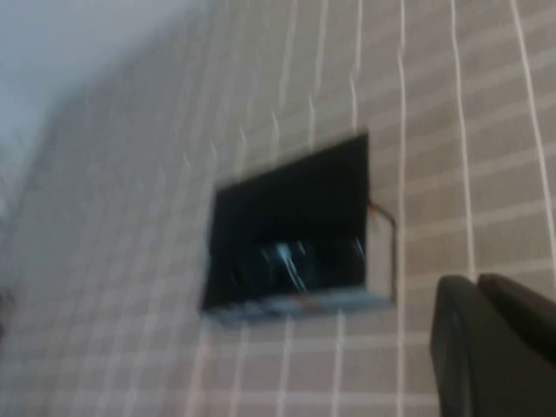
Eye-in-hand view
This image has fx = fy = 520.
If you stretched a string from the surface at column 26, row 282 straight to the case at column 295, row 199, how long would it be (centimeters)?
Answer:
57.0
Depth estimate for the case at column 295, row 199, please. Answer in centimeters.
Answer:
40.2
From this vantage point, how far off is the surface at column 534, row 225 (centimeters)?
Answer:
31.5
